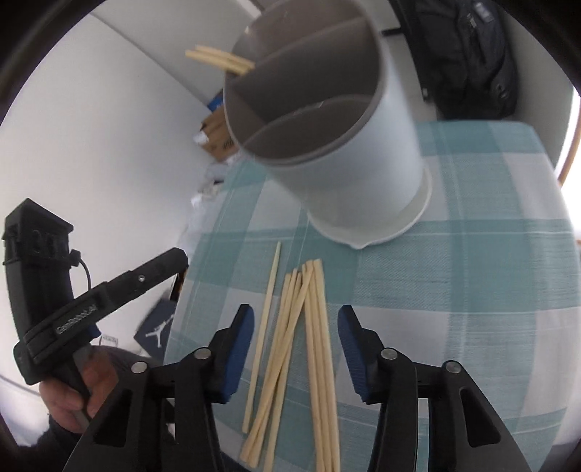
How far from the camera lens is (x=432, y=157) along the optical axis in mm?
171

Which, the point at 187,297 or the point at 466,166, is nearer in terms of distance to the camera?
the point at 466,166

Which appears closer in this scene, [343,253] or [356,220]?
[356,220]

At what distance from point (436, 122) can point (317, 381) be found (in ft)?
0.911

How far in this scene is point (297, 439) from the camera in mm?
131

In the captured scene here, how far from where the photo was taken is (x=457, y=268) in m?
0.129

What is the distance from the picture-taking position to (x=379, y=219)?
14.3 centimetres

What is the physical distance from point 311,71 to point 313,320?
0.178 metres

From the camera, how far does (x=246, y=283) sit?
228mm

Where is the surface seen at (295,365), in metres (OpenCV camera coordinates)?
(-0.001, 0.091, 0.163)

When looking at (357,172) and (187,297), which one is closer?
(357,172)

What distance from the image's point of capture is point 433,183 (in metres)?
0.162

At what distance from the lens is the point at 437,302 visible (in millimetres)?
128

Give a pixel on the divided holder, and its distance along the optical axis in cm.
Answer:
[345,163], 9.8 cm

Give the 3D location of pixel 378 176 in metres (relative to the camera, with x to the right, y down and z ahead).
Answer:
(0.044, -0.040, 0.110)

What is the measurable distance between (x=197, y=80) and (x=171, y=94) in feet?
0.853

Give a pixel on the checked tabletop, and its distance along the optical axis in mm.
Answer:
[471, 291], 117 mm

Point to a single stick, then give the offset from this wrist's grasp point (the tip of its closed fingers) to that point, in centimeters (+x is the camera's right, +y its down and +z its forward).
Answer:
[263,325], offset (-3.2, 3.1, 6.7)

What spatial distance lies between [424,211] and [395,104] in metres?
0.103

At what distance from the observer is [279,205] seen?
0.825 ft
